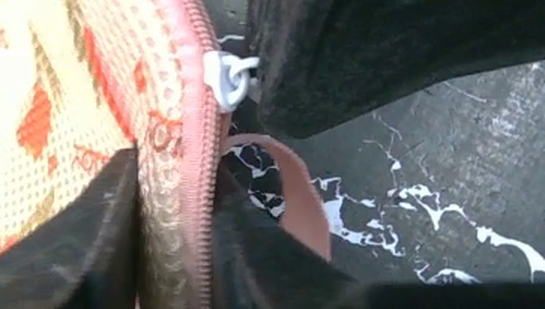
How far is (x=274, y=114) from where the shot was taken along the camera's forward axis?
0.340ft

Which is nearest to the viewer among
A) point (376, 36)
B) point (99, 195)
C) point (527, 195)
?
point (376, 36)

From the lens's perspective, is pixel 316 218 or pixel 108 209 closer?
pixel 108 209

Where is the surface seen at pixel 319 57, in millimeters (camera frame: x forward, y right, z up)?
(90, 6, 13)

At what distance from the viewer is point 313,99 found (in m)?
0.101

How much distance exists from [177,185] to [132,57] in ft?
0.080

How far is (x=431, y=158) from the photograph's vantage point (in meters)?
0.262

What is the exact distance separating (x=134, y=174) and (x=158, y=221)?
0.014 m

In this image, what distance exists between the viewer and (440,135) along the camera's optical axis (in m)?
0.261

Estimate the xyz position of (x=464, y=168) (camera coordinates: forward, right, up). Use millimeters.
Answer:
(261, 72, -5)

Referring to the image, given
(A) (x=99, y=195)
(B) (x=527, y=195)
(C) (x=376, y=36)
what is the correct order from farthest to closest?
1. (B) (x=527, y=195)
2. (A) (x=99, y=195)
3. (C) (x=376, y=36)

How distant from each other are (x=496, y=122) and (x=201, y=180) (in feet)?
0.587

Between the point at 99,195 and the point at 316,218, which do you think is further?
the point at 316,218

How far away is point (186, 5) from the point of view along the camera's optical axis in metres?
0.108

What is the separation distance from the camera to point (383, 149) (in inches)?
10.33

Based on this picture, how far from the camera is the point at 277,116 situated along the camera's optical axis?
104mm

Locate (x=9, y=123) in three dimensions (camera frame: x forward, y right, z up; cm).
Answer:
(18.1, -7.7, 0.9)

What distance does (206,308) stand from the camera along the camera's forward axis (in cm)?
11.4

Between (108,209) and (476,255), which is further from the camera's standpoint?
(476,255)

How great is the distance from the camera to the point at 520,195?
261mm

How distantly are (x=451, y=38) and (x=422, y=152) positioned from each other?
0.170m

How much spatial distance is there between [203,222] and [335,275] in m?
0.034
